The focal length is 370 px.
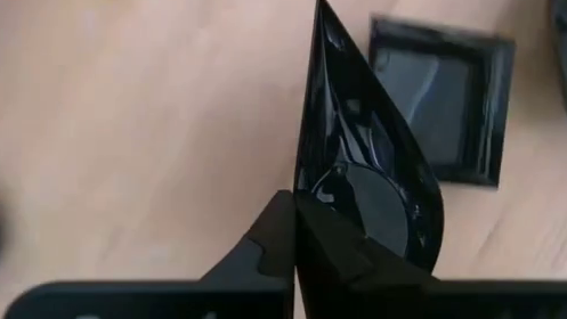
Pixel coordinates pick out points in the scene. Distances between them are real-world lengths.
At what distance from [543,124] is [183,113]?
0.165 metres

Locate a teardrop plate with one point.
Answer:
[357, 154]

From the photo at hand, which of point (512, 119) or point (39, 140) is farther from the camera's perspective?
point (512, 119)

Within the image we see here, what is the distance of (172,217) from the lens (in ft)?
0.489

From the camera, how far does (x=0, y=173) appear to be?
136 mm

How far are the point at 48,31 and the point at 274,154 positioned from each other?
10.1 centimetres

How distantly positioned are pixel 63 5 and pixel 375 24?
124mm

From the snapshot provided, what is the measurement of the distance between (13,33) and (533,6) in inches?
8.78

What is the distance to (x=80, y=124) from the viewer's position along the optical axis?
0.140 meters

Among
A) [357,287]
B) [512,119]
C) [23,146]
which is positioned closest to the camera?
[357,287]

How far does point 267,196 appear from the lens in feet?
0.511

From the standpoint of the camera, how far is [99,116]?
14.1 centimetres

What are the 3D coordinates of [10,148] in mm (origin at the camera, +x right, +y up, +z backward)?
(-105, 4, -136)

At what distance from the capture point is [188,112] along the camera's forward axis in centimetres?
14.7

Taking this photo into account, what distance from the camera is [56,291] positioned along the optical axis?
34 millimetres

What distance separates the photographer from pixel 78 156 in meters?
0.141

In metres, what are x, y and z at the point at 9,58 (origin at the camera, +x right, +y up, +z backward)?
(-0.105, 0.039, -0.133)
